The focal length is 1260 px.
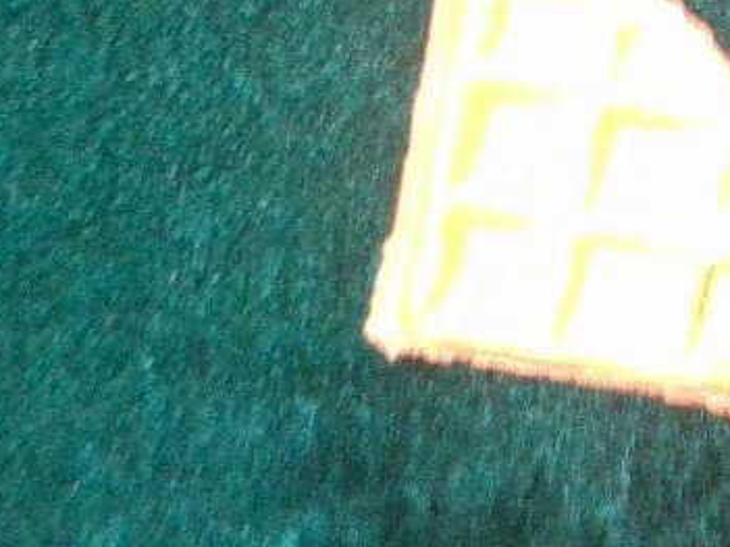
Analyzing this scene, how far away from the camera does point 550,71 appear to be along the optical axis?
0.223 metres

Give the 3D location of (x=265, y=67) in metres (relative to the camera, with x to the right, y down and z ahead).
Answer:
(-0.021, -0.042, 0.258)

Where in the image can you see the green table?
(30, 165)

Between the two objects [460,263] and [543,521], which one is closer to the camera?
[460,263]

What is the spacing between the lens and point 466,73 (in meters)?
0.224

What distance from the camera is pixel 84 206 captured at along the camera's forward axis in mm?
263

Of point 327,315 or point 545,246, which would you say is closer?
point 545,246

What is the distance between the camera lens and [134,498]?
0.885ft

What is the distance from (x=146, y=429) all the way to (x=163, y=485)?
0.042 ft

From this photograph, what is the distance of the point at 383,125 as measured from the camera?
259 millimetres

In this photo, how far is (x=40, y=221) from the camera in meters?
0.263

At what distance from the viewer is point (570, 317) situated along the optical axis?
0.752 ft

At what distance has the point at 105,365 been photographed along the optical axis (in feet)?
0.875

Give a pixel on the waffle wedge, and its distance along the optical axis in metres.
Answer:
(600,194), 0.227 metres

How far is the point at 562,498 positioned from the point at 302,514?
0.055 m

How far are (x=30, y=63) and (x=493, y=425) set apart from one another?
12.2 centimetres

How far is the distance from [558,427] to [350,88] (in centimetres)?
8.3

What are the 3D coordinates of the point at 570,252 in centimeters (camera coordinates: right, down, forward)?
(3.7, -0.4, 22.8)
